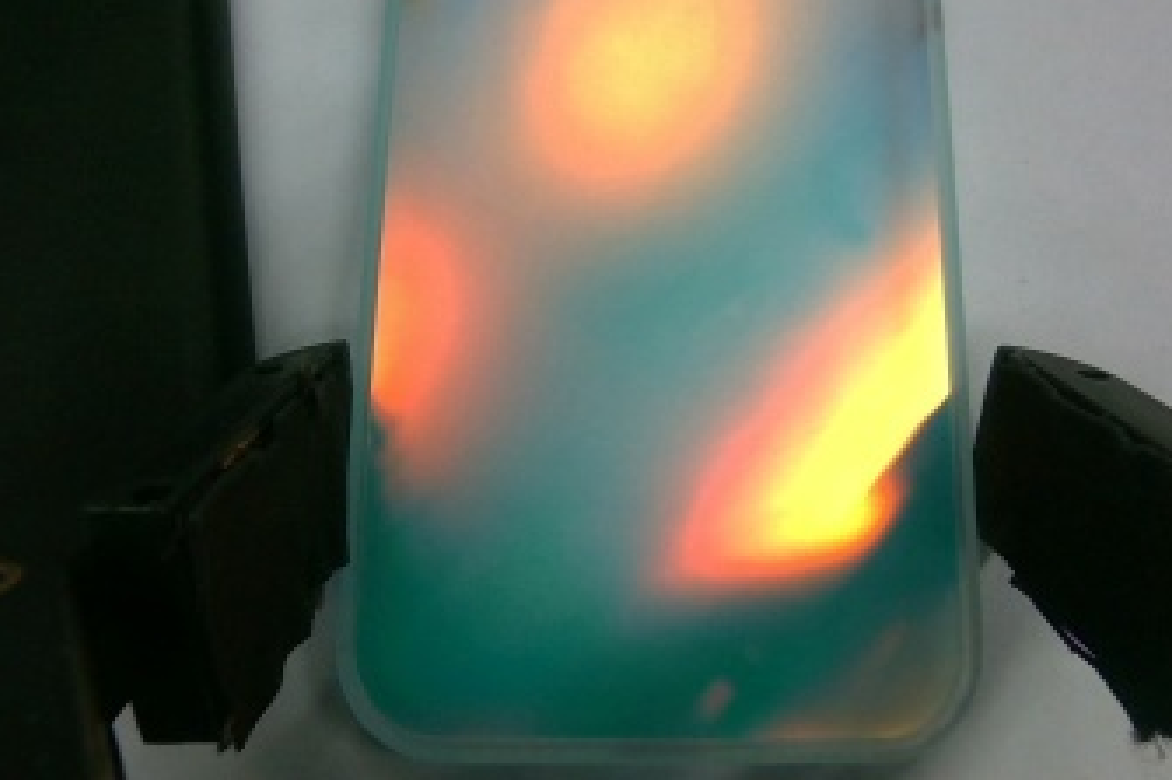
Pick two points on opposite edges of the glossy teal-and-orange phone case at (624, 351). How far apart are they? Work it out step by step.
True size ≈ 6.8 cm
Endpoints: (365, 351), (960, 351)
Apparent size = 960 − 365 = 595 px
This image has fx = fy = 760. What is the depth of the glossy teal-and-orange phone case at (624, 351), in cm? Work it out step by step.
Distance from the camera = focal length × true size / apparent size = 760 × 6.8 / 595 = 8.7 cm
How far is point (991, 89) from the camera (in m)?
0.110
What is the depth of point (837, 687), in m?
0.083
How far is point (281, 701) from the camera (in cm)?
8.3
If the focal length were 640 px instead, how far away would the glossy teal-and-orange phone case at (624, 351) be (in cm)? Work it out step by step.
Distance from the camera = focal length × true size / apparent size = 640 × 6.8 / 595 = 7.3 cm
